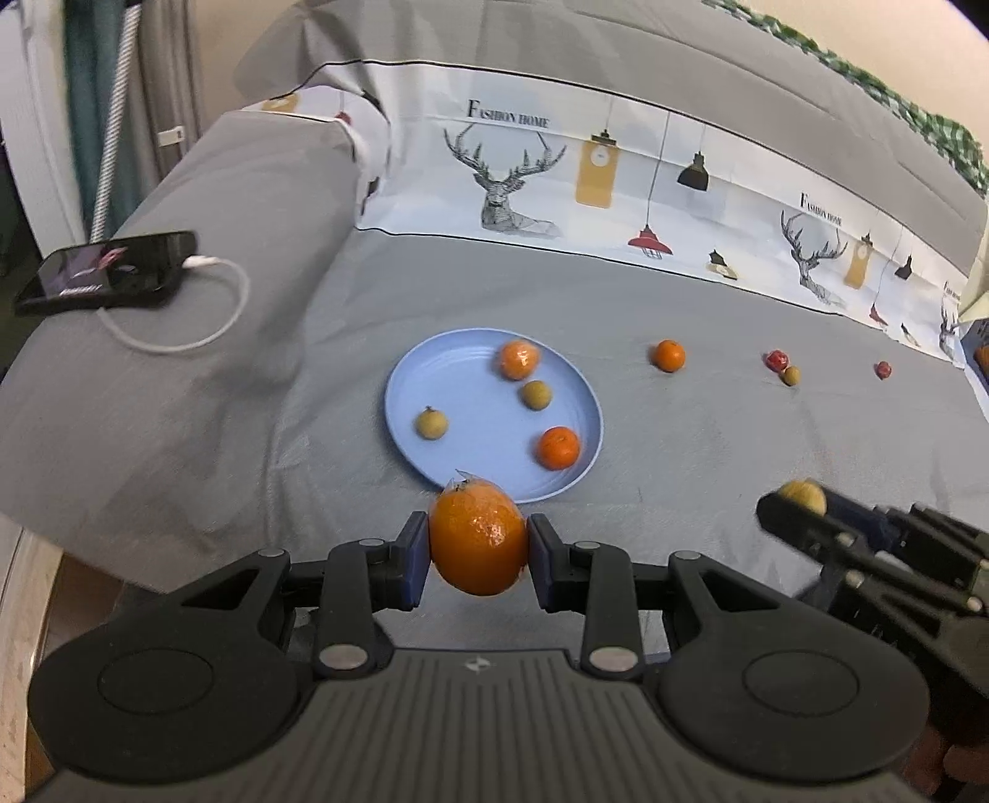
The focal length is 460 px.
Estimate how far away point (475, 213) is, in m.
0.66
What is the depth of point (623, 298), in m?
0.59
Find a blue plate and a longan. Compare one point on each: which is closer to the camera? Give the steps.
Blue plate: pixel (432, 364), depth ≈ 44.9 cm
Longan: pixel (790, 375), depth ≈ 52.9 cm
Compare the depths: 44.9 < 52.9
Answer: blue plate
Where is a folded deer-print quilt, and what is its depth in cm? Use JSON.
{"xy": [618, 185], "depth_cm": 66.3}
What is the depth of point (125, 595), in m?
0.21
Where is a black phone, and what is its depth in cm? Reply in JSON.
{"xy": [108, 270], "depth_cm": 23.9}
